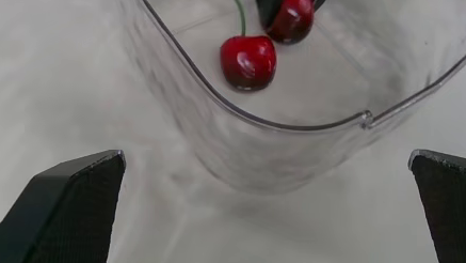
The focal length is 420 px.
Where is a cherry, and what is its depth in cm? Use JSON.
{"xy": [246, 57], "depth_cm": 21.6}
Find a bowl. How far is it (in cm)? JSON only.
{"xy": [407, 14], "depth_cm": 28.3}
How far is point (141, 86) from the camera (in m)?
0.225
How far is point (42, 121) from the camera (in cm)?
20.7
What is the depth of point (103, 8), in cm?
24.8
